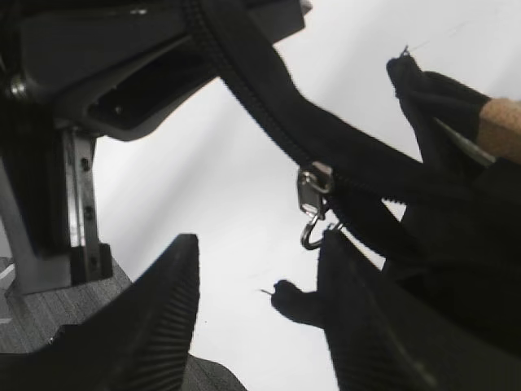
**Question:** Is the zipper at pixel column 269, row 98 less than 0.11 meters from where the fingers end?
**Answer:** Yes.

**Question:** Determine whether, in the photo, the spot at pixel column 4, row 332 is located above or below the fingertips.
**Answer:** Below.

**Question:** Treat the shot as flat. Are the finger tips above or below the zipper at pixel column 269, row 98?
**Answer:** Below.

